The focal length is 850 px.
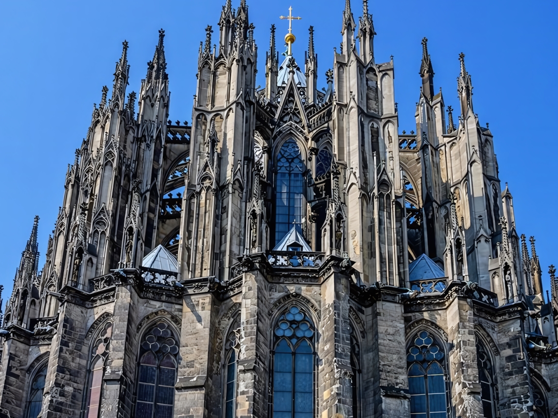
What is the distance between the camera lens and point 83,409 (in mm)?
36397

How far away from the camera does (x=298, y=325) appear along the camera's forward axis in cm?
3639

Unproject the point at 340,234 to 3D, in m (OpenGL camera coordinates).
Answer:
(2.73, -1.12, -37.35)

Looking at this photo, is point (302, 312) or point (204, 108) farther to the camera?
point (204, 108)

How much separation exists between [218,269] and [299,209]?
31.6 feet

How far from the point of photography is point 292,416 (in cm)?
3447

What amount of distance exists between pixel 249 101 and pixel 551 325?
20.3 metres

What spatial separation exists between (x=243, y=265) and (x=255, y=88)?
42.9 feet

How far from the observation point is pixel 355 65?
148 ft

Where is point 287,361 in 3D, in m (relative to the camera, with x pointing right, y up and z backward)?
(0.37, -6.44, -35.70)

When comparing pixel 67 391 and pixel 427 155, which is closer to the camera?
pixel 67 391

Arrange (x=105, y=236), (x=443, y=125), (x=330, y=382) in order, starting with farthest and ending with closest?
(x=443, y=125)
(x=105, y=236)
(x=330, y=382)

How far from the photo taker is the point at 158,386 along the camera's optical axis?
36522mm

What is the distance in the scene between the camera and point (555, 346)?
4429 centimetres

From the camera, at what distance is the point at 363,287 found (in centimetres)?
3745

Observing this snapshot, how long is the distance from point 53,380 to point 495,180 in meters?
25.7

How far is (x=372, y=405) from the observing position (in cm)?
3550

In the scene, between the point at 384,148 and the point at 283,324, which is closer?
the point at 283,324

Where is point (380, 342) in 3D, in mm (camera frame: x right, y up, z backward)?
(4367, -5751, -36469)

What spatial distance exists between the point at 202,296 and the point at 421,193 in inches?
632

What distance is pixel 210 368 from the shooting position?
35.8 metres

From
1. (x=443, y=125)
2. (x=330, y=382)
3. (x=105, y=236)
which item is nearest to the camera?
(x=330, y=382)

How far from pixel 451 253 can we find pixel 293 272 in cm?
749
